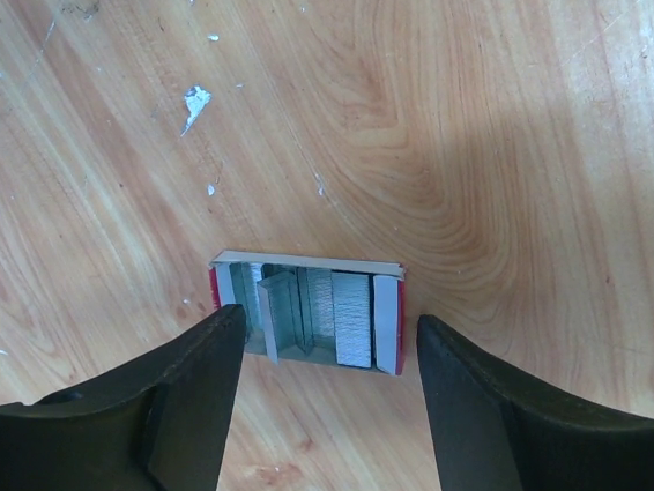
### Less than 4 cm from the camera: is that where pixel (194, 384) is?
No

### Checking: how far is pixel (355, 408) from pixel (52, 355)?
15.9 cm

### Would you say pixel (2, 239) sits under 9 cm away from the camera?
No

